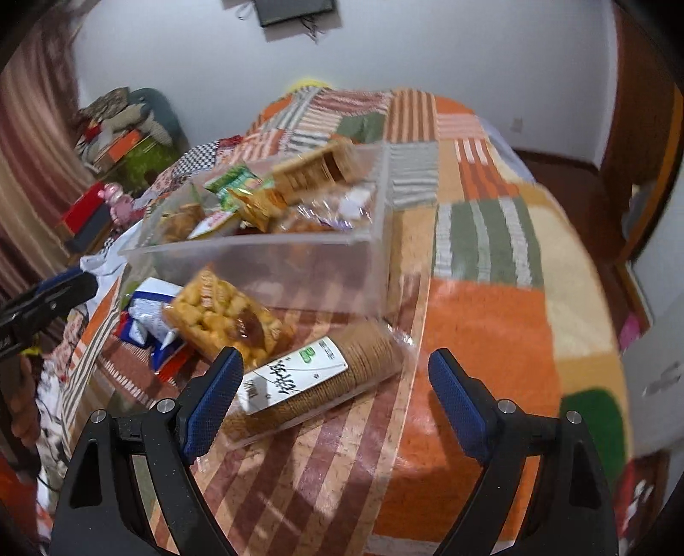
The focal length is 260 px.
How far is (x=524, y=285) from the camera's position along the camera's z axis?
0.563 ft

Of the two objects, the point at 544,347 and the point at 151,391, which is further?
the point at 151,391

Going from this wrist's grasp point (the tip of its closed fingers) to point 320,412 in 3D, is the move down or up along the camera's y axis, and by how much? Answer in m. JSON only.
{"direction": "down", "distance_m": 0.034}

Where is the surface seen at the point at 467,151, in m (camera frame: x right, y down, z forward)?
(0.247, -0.248, 0.403)

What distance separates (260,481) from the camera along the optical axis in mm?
113

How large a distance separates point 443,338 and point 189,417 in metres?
0.157

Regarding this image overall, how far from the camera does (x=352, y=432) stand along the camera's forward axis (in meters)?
0.131

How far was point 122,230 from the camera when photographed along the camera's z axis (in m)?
0.821

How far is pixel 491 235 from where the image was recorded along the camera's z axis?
20.0 cm

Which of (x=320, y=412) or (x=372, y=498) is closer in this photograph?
(x=372, y=498)

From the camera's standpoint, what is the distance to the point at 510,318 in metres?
0.161

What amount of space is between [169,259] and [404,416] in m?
0.205

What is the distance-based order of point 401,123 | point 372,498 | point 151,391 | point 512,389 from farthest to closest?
point 401,123 → point 151,391 → point 512,389 → point 372,498

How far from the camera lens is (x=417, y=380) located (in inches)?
5.87

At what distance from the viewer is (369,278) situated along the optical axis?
0.519 ft

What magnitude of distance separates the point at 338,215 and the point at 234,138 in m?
0.965

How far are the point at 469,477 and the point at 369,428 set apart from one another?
2.56 inches

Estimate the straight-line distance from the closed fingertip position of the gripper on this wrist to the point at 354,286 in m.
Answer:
0.054

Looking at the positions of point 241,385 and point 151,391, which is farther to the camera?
point 151,391

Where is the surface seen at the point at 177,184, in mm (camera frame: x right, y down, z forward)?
(-640, -404, 885)

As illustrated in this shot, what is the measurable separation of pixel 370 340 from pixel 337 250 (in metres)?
0.052

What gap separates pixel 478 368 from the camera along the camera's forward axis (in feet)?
0.472

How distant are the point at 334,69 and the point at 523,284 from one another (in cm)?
148.6

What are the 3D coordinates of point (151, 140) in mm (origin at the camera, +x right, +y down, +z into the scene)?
(-1136, -895, 1172)

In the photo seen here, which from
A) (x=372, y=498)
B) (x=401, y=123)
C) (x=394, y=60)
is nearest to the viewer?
(x=372, y=498)

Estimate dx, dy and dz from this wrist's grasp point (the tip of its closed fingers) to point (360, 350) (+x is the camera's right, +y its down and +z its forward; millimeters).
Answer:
(13, -2, 8)

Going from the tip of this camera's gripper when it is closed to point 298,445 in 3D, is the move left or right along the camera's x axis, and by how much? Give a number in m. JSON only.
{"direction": "left", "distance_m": 0.022}
